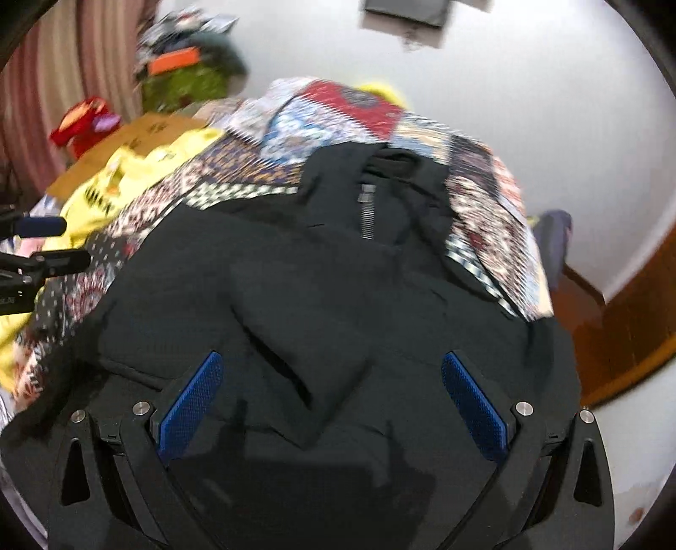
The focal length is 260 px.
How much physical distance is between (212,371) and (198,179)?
0.446 meters

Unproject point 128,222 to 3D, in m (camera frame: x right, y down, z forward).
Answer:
(-0.327, -0.092, 0.323)

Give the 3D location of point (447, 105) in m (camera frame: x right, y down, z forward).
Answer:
(0.589, -0.868, 0.994)

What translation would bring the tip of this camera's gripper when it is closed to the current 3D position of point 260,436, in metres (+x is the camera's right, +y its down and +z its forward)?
(-0.049, 0.071, 0.022)

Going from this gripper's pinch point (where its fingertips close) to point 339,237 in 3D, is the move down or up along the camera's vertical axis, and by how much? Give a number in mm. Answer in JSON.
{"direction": "up", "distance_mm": 81}

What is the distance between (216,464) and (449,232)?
336mm

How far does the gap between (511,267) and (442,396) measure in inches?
13.54

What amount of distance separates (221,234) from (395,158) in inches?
11.02

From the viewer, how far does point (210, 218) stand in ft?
0.931

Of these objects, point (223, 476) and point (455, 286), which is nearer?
point (223, 476)

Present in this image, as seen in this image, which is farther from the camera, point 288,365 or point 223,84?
point 223,84

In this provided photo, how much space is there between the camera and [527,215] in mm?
1181

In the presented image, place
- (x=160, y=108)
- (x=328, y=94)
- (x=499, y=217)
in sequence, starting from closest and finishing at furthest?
(x=499, y=217) < (x=328, y=94) < (x=160, y=108)

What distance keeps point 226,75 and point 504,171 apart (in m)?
1.639

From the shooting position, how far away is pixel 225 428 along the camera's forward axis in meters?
0.147

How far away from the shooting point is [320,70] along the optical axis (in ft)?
3.577

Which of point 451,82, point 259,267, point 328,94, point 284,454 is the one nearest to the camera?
point 284,454

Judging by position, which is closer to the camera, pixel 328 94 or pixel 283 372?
pixel 283 372

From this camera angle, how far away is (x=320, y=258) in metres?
0.262

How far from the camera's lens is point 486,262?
408 mm

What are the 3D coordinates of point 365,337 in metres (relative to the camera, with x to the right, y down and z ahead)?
(0.032, 0.051, 0.226)

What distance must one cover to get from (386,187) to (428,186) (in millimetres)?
59

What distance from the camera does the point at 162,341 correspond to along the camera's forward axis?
0.578 ft

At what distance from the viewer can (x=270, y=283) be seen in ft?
0.746

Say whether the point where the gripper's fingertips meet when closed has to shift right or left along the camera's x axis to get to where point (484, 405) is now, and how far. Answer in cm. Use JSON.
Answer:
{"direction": "right", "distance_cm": 5.0}

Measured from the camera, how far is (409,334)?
244 millimetres

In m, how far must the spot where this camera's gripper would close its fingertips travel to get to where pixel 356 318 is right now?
0.110
